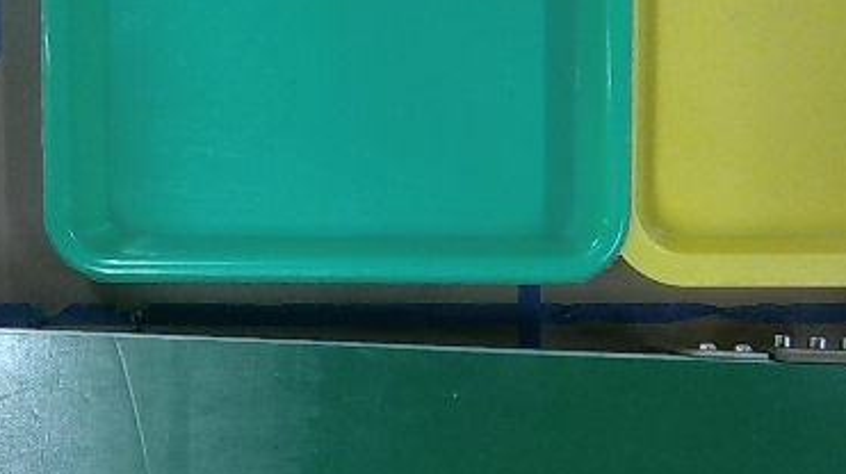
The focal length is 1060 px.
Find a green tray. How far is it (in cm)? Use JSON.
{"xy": [340, 10], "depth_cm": 47.3}
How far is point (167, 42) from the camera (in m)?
0.472
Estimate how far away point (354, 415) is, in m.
0.418
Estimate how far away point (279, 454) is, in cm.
41.8
